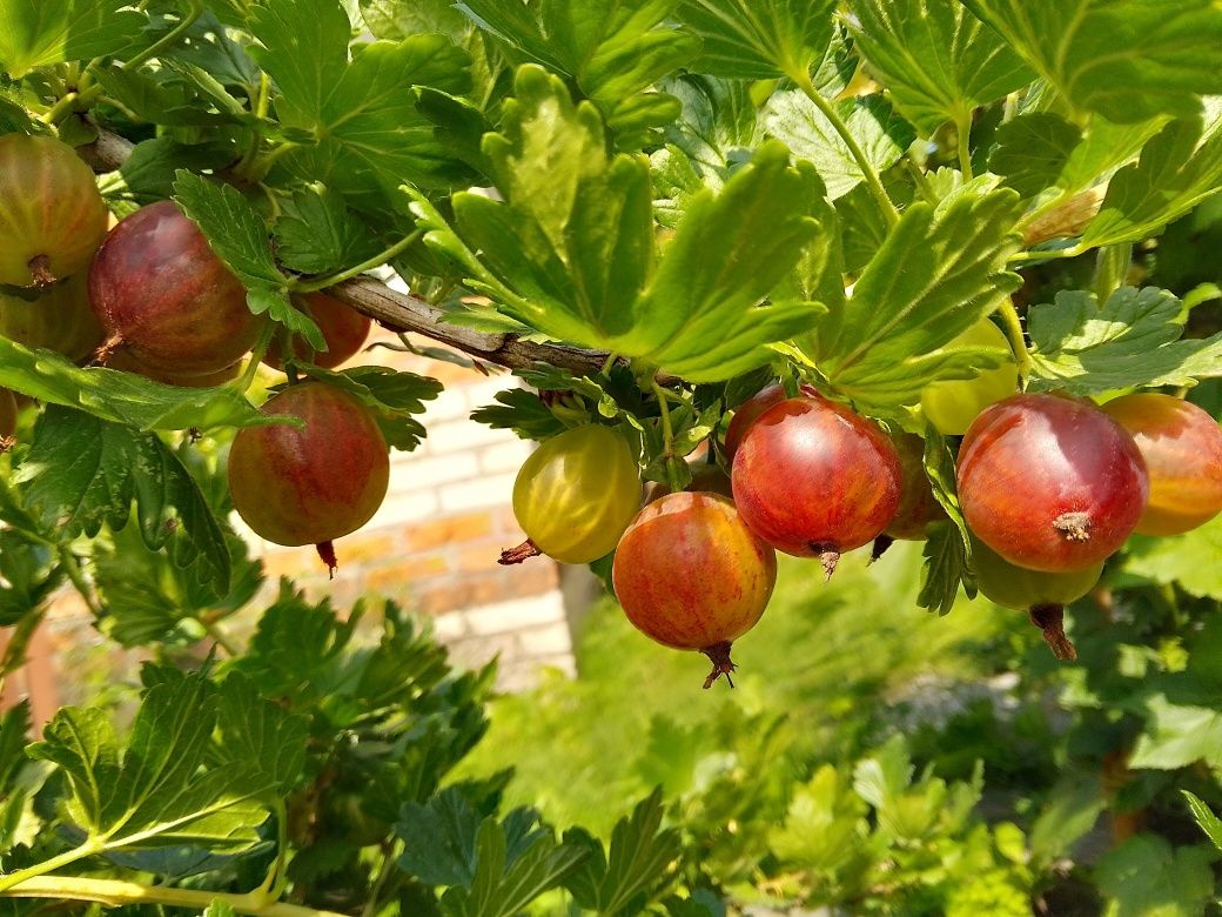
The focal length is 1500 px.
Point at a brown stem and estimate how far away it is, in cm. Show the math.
Location: (405, 306)
Opposite edges: (84, 154), (591, 374)
Apparent span = √((591 − 84)² + (374 − 154)²) = 553 px
Real span ≈ 9.0 cm
Depth = focal length × real span / apparent span = 1500 × 9.0 / 553 = 24.4 cm
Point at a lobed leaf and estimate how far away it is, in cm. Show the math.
Location: (922, 300)
Opposite edges: (847, 395), (1008, 189)
Apparent span = √((1008 − 847)² + (395 − 189)²) = 261 px
Real span ≈ 3.5 cm
Depth = focal length × real span / apparent span = 1500 × 3.5 / 261 = 20.1 cm
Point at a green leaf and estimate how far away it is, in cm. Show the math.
Location: (610, 242)
Opposite edges: (416, 194), (816, 308)
Apparent span = √((816 − 416)² + (308 − 194)²) = 416 px
Real span ≈ 5.2 cm
Depth = focal length × real span / apparent span = 1500 × 5.2 / 416 = 18.8 cm
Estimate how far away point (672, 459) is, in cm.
22.9
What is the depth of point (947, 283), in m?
0.198
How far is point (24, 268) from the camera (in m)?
0.237
